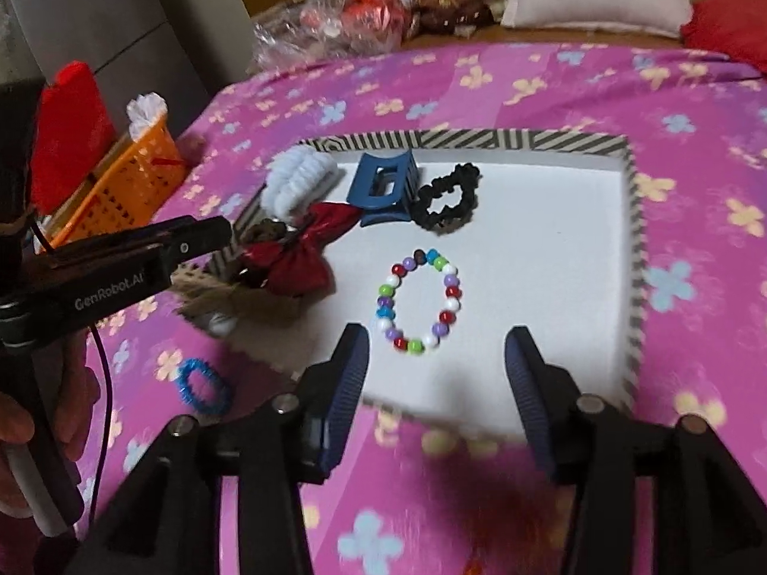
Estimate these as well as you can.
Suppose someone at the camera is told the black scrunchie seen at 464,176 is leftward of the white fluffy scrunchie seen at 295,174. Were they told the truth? no
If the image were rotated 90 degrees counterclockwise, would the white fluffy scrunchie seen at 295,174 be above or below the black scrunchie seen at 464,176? below
